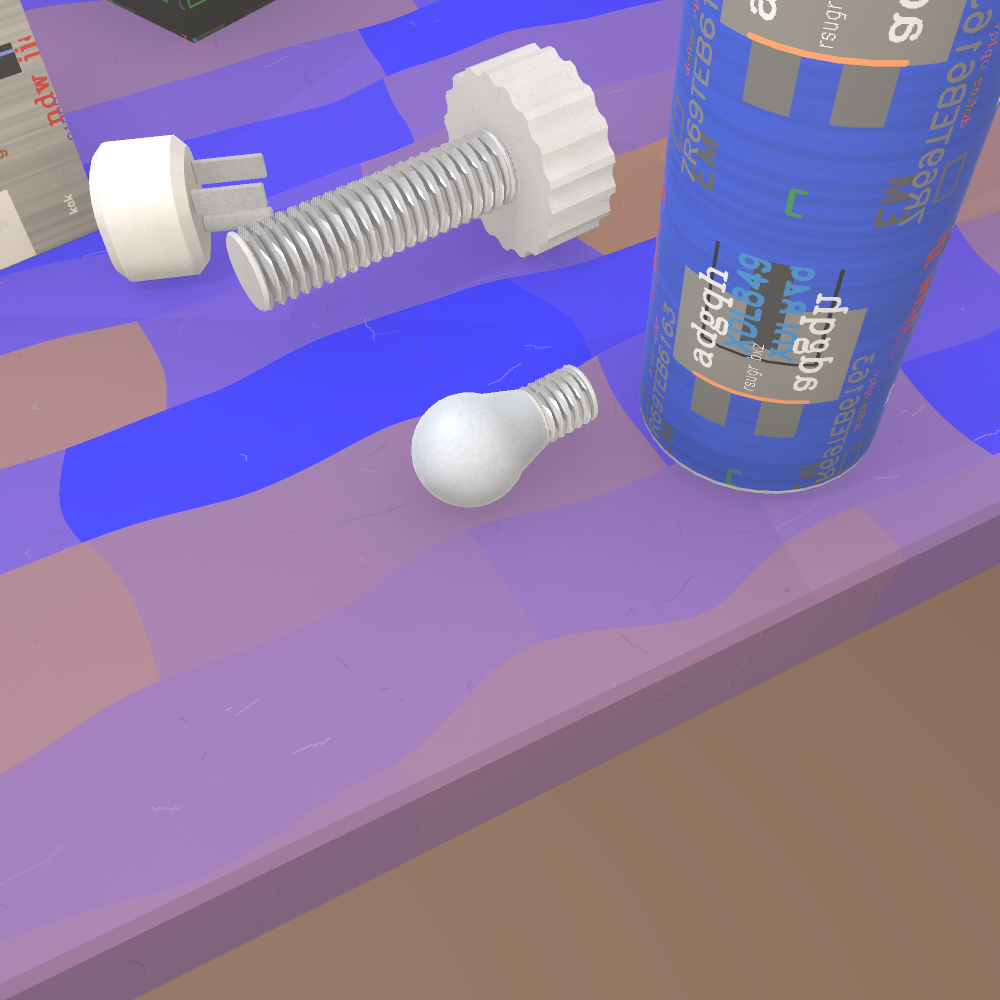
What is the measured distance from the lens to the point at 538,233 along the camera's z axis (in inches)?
10.48

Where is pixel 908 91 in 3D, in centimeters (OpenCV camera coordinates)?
(5.9, -5.9, 15.5)

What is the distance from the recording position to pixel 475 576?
22.1 centimetres

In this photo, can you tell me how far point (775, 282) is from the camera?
0.605ft

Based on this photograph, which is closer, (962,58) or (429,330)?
(962,58)

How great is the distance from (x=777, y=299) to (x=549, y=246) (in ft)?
0.32

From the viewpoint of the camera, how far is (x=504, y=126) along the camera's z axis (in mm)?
256

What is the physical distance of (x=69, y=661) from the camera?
0.691 ft

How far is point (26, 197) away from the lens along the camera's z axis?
27.6 centimetres

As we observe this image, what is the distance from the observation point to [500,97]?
251 millimetres

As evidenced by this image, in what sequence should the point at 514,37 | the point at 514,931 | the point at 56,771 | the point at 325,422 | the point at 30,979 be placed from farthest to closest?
the point at 514,931 > the point at 514,37 > the point at 325,422 > the point at 56,771 > the point at 30,979

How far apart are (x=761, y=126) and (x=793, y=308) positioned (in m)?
0.04

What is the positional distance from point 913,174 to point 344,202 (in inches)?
5.08

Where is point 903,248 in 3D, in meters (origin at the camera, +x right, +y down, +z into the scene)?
(0.067, -0.042, 0.179)

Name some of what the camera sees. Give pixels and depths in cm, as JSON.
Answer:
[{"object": "charger", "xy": [169, 204], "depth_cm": 25.7}, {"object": "bolt", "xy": [497, 163], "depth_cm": 25.8}]

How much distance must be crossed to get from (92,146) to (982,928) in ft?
2.54

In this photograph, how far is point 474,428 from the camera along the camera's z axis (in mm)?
215

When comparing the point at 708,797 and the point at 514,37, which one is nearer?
the point at 514,37
